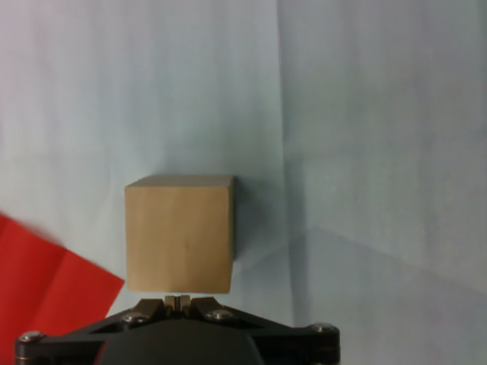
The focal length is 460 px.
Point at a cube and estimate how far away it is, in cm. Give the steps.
Pixel: (179, 204)
Opposite edges: (126, 234), (232, 234)
Apparent size = 232 - 126 = 106 px
True size ≈ 5.9 cm
Distance = focal length * true size / apparent size = 460 * 5.9 / 106 = 25.6 cm
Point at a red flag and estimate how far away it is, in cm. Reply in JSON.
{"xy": [1, 285], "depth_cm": 32.7}
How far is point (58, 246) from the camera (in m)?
0.321
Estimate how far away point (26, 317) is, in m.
0.328
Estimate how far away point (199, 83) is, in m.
0.298
